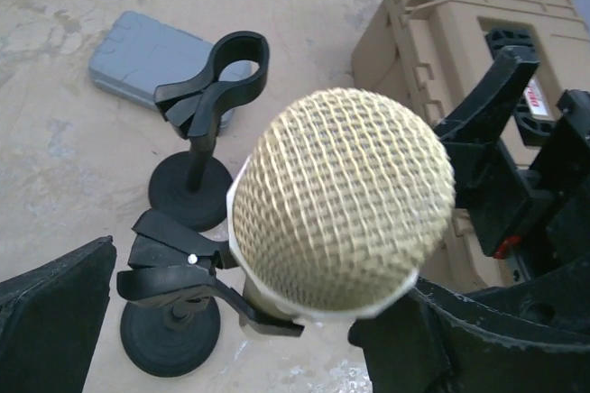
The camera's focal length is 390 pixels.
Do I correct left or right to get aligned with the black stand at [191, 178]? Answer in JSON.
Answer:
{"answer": "left"}
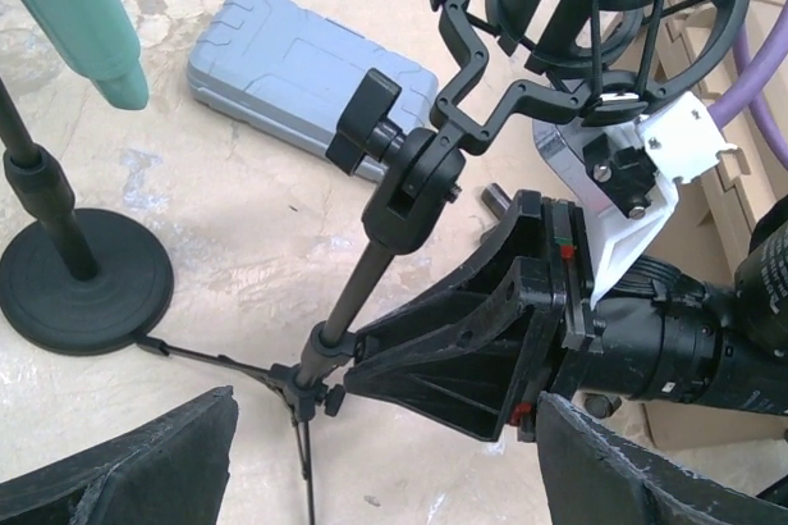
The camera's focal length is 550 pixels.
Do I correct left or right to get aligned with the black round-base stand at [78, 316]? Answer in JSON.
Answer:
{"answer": "left"}
